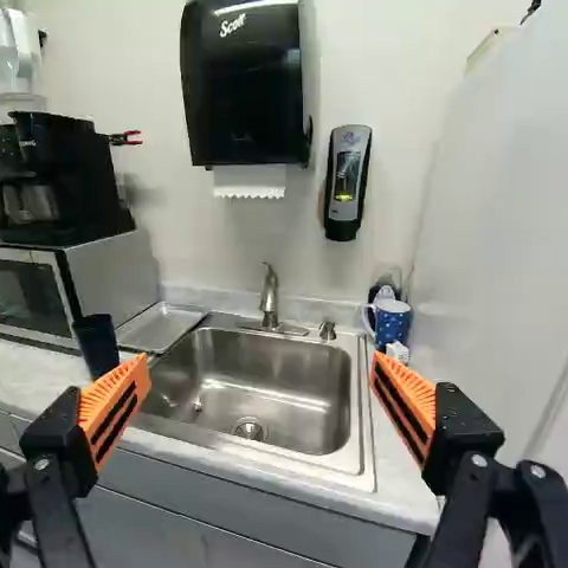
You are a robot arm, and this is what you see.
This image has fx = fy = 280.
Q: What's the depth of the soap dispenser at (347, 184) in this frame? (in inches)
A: 28.9
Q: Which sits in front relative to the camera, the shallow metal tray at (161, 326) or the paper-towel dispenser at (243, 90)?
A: paper-towel dispenser
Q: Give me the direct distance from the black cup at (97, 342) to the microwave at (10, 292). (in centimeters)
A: 38.9
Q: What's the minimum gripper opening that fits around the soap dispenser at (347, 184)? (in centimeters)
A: 10.3
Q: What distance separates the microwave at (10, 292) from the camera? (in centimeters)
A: 79.4
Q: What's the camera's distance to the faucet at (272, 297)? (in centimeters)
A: 90.3
